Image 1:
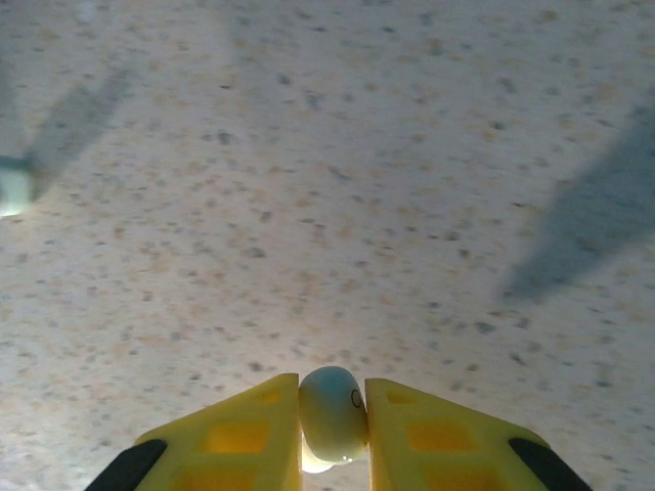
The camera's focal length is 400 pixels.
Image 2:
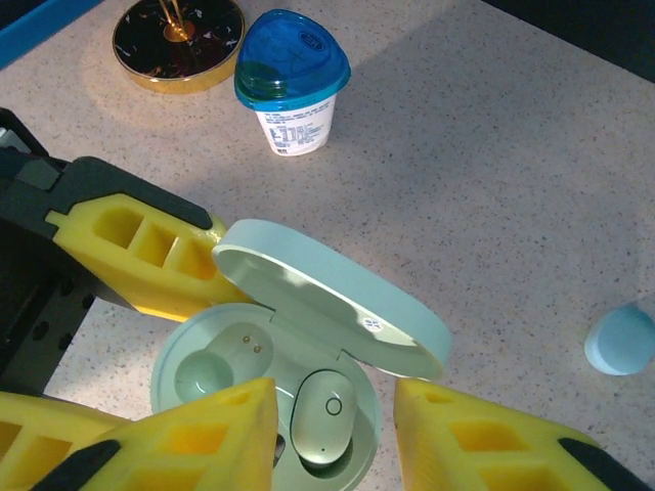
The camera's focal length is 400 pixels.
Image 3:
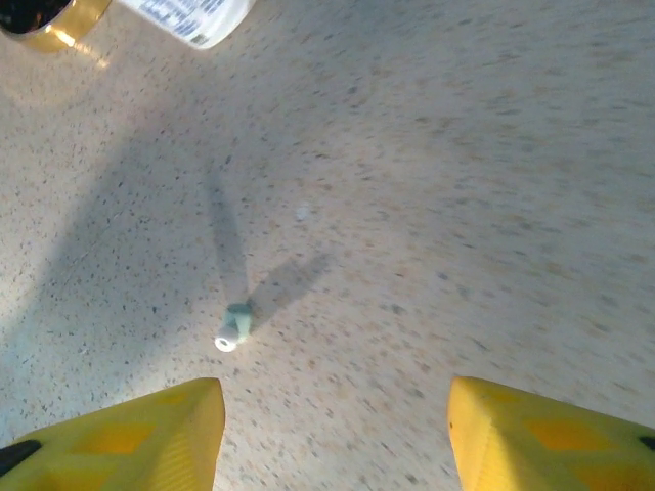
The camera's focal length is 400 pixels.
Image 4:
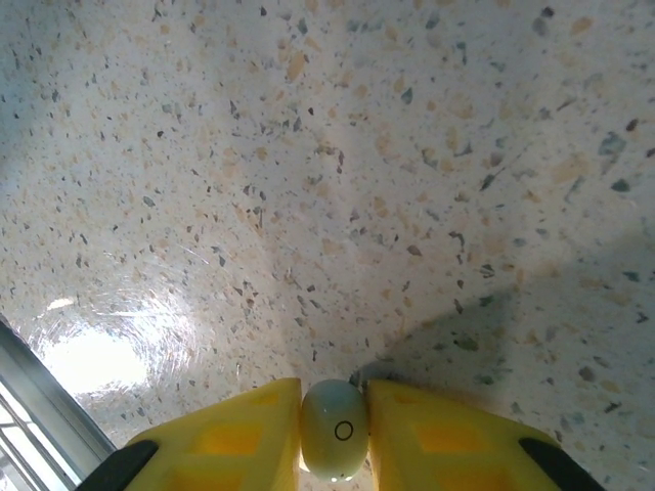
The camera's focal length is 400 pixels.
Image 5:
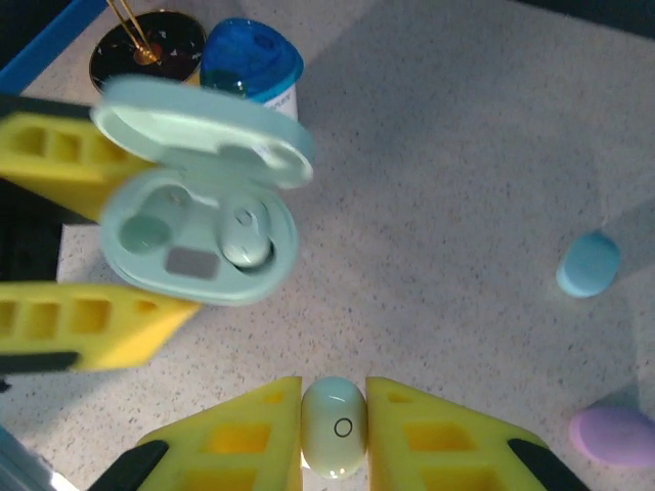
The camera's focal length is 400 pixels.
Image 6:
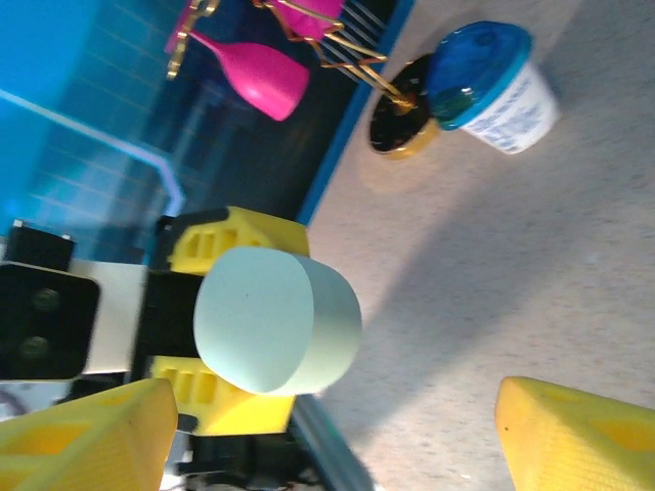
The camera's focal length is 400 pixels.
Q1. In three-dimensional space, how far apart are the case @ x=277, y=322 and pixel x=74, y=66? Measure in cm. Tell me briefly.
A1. About 63.2 centimeters, straight-line.

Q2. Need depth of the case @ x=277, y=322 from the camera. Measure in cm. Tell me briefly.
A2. The camera is 10.7 centimeters from the case @ x=277, y=322.

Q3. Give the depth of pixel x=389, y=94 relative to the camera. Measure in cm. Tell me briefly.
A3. The camera is 55.5 centimeters from pixel x=389, y=94.

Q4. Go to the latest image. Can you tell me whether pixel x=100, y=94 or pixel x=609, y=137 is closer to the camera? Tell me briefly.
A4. Pixel x=609, y=137 is closer to the camera.

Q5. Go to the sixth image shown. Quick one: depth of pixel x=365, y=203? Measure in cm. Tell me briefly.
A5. Approximately 59.3 centimeters.

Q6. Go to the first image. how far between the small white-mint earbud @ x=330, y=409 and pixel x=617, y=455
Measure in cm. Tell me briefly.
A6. roughly 7.8 centimeters

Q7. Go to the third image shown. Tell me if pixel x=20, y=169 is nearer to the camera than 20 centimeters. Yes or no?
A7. No

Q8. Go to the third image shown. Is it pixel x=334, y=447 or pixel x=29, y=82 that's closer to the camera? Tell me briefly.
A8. It looks like pixel x=334, y=447 is nearer.

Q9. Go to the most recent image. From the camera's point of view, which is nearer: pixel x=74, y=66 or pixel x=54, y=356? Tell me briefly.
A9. Pixel x=54, y=356 is nearer.

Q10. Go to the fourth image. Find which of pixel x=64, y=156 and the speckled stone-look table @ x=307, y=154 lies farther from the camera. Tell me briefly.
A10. Pixel x=64, y=156, I'd say.

